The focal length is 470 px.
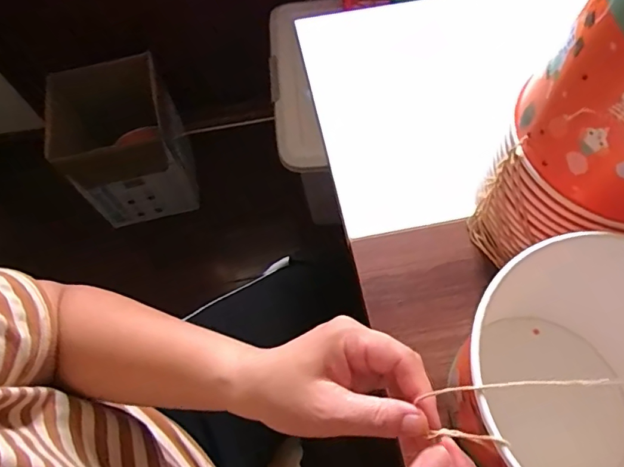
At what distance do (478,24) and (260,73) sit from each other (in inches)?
30.58

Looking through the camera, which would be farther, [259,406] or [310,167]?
[310,167]

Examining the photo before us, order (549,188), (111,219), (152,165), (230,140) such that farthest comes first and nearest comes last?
(230,140), (111,219), (152,165), (549,188)

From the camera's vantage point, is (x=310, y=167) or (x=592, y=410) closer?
(x=592, y=410)

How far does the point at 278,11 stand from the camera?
1084mm

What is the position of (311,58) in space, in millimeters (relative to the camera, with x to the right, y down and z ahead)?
(0, -206, 557)

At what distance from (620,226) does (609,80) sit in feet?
0.346

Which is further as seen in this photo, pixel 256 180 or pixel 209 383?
pixel 256 180

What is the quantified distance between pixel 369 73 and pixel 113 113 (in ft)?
2.682

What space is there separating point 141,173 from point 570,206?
92.4 centimetres

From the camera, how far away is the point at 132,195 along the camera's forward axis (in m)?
1.128

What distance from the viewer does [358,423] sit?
0.854ft

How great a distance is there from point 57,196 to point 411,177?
107.4cm

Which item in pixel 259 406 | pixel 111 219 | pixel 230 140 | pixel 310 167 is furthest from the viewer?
pixel 230 140

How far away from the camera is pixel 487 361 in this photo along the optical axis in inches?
15.40

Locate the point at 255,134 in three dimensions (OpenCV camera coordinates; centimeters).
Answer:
(-16.2, -28.6, 136.6)

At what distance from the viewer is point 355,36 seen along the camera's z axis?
0.566 meters

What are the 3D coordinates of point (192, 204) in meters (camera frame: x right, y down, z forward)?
(-0.309, -0.075, 1.226)

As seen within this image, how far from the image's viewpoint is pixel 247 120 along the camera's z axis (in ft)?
4.484

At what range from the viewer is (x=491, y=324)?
0.391 metres

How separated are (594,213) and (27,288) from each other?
15.57 inches

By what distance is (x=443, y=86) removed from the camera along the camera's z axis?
625 mm

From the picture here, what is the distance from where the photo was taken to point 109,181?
1054 mm
